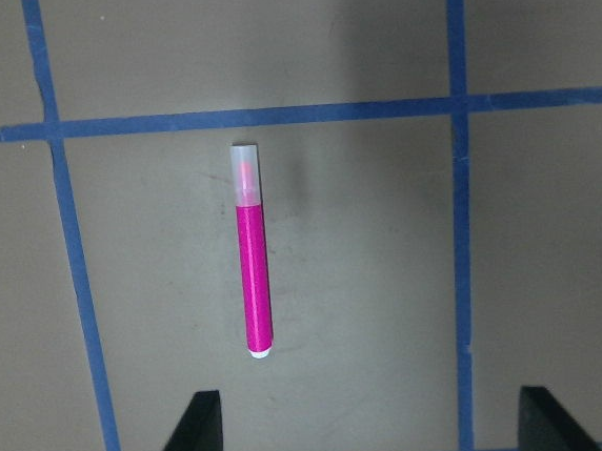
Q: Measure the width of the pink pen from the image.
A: 1.6 centimetres
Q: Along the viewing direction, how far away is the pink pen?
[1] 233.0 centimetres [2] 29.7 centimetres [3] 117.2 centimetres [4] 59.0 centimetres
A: 2
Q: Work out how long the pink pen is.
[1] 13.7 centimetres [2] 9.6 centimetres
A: 1
